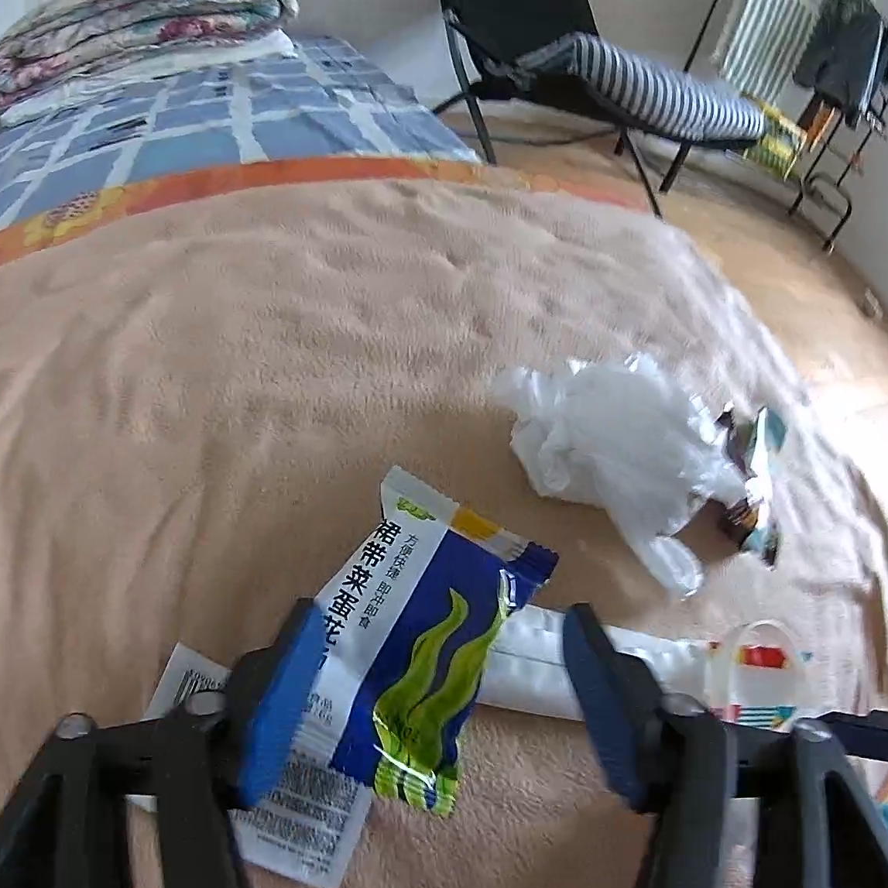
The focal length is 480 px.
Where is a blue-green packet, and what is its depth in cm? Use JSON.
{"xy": [418, 606], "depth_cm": 13.5}
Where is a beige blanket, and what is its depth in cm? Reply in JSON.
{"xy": [159, 420], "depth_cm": 17.3}
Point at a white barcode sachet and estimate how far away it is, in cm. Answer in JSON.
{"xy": [302, 833], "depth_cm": 11.6}
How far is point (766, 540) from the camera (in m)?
0.183
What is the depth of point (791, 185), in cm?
140.5
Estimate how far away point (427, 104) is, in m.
1.238
